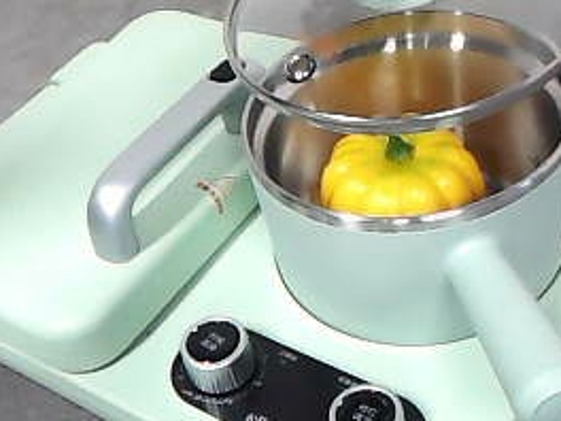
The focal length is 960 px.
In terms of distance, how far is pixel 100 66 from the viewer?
620 millimetres

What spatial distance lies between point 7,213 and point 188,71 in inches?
5.73

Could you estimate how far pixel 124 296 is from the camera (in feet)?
1.563

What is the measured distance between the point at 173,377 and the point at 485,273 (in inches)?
6.39

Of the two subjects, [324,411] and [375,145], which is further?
[375,145]

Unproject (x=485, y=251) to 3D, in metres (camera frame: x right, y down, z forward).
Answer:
(0.087, 0.018, 0.408)

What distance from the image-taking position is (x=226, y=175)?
0.524 meters

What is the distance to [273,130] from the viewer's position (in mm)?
471

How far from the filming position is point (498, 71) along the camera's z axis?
0.435 meters

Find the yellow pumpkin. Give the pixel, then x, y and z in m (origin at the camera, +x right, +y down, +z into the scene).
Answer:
(404,175), at (0.061, -0.017, 0.469)

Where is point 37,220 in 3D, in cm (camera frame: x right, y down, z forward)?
(-13.3, 0.5, 52.3)

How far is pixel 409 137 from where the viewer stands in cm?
48.3

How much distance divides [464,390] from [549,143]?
11.8 cm

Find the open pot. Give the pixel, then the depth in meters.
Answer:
[404,277], 0.423 meters

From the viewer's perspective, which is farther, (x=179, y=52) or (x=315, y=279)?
(x=179, y=52)

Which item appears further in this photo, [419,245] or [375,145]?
[375,145]

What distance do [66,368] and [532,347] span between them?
0.775ft

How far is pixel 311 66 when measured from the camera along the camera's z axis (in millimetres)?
441

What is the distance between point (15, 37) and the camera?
83.5cm
